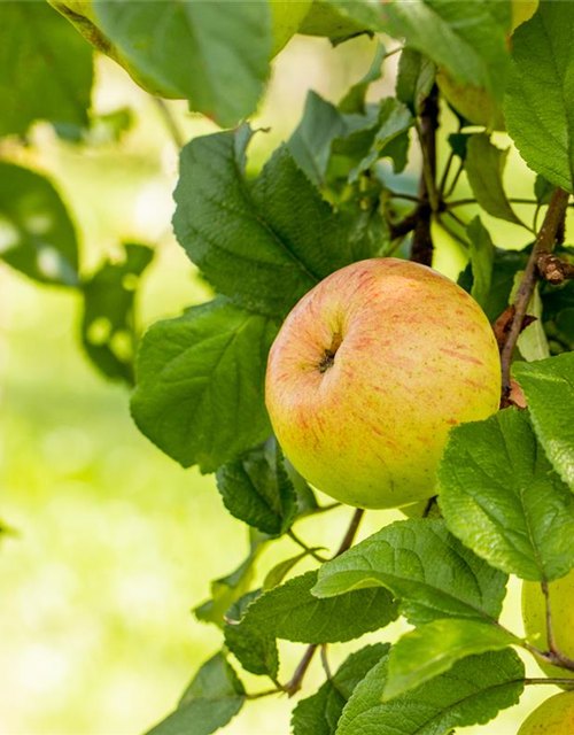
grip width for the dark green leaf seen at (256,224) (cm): 6
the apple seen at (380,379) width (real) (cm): 7
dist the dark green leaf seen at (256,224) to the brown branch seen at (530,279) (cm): 11
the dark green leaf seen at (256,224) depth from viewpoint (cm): 56
